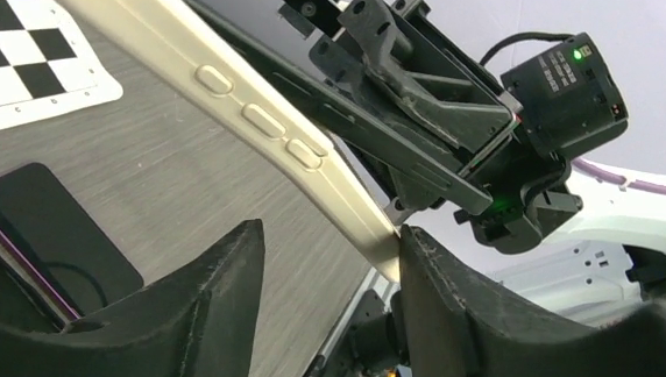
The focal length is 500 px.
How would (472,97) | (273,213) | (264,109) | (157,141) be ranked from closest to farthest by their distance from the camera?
(264,109), (472,97), (157,141), (273,213)

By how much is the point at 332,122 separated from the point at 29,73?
451 millimetres

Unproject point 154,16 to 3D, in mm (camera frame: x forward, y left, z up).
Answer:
(79, 29, 28)

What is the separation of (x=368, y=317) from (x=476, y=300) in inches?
24.69

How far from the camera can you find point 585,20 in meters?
0.68

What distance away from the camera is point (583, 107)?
0.903 ft

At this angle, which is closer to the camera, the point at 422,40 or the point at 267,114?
the point at 267,114

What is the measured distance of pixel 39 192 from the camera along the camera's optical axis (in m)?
0.42

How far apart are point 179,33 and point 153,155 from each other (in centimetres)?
49.2

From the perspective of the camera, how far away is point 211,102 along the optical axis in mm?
97

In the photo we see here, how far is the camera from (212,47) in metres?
0.09

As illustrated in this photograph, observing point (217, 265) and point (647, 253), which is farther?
point (647, 253)

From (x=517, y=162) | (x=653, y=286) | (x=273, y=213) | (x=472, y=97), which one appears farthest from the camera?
(x=273, y=213)

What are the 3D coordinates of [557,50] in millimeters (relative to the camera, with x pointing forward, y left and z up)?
(281, -128, 79)

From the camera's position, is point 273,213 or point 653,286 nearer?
point 653,286

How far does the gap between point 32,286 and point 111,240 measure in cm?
8.8

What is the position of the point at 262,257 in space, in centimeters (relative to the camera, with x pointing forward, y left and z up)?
(13.9, 1.9, -1.9)

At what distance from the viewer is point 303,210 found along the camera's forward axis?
71.1 centimetres

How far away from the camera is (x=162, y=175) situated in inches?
21.42

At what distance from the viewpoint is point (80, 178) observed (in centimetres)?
46.6

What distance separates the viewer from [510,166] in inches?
12.93

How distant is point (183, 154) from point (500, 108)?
0.45m

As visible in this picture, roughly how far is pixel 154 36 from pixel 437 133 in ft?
0.37
